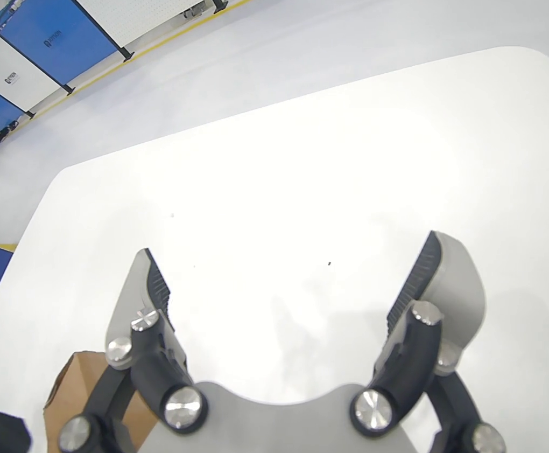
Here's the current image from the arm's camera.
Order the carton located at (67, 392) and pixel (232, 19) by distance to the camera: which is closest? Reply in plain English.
The carton located at (67, 392) is nearer the lens.

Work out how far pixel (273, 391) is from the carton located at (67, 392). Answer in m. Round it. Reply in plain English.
Close to 0.18 m.

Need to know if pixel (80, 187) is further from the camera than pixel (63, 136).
Nope.

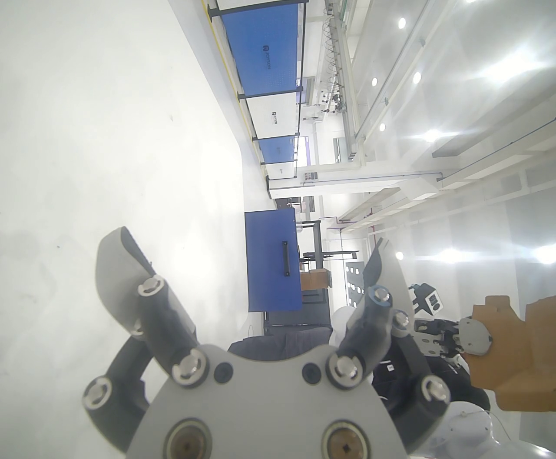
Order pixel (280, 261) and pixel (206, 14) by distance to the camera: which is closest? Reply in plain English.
Pixel (280, 261) is nearer the lens.

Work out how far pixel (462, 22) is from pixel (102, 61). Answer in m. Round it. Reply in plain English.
Close to 5.86 m.

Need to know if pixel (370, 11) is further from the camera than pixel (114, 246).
Yep.

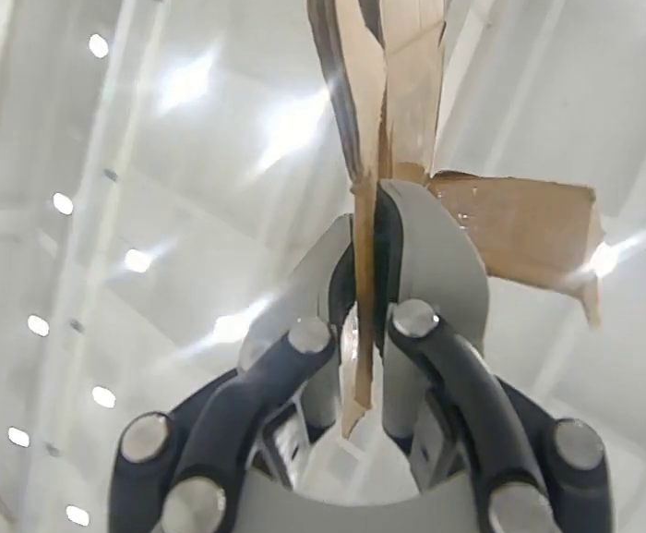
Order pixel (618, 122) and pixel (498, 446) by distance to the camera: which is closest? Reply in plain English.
Pixel (498, 446) is nearer the lens.

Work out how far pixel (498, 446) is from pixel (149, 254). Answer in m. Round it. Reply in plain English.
Close to 5.75 m.

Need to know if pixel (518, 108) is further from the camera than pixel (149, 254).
Nope.

